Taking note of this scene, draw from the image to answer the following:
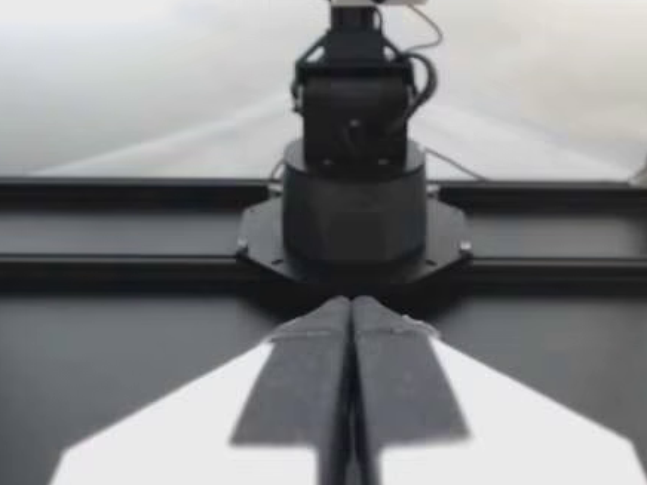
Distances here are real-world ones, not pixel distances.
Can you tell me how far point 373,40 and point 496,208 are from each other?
0.302m

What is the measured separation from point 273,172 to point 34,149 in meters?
0.261

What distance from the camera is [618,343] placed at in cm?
69.4

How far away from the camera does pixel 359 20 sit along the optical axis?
64.9 cm

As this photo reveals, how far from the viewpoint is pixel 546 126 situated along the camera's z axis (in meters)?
0.981

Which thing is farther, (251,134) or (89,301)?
(251,134)

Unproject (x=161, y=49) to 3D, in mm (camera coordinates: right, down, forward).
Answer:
(-169, -201, 1000)

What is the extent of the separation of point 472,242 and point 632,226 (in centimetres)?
15.5

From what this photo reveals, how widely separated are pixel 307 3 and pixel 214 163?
203 millimetres

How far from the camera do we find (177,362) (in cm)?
68.5

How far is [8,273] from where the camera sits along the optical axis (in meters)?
0.795

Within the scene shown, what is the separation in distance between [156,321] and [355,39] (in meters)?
0.264

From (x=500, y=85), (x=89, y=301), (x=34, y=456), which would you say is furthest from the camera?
(x=500, y=85)

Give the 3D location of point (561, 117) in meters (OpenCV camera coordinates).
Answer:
(0.246, -0.129, 0.975)

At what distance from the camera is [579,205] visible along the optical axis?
906mm

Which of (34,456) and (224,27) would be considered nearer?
(34,456)

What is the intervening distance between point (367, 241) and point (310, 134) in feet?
0.299

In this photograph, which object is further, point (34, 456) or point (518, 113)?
point (518, 113)

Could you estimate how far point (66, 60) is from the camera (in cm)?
100.2

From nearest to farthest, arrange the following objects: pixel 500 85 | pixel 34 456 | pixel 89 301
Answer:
1. pixel 34 456
2. pixel 89 301
3. pixel 500 85

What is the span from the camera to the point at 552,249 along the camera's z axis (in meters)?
0.827

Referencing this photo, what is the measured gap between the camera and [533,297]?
0.757 metres

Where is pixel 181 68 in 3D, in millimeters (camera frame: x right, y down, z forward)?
(-149, -183, 1011)
